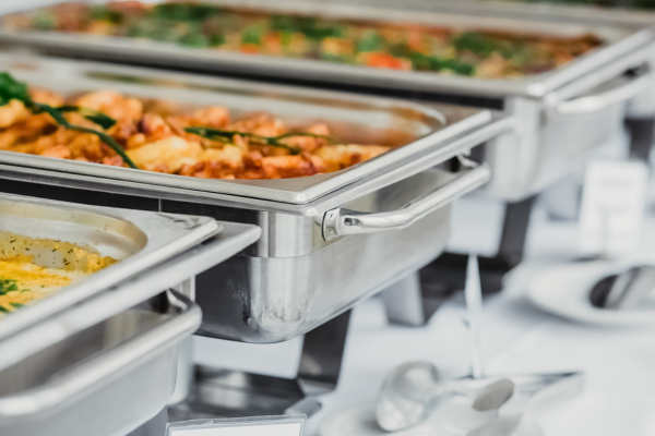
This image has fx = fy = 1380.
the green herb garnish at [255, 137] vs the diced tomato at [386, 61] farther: the diced tomato
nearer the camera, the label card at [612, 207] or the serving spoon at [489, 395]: the serving spoon
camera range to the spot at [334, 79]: 5.3 feet
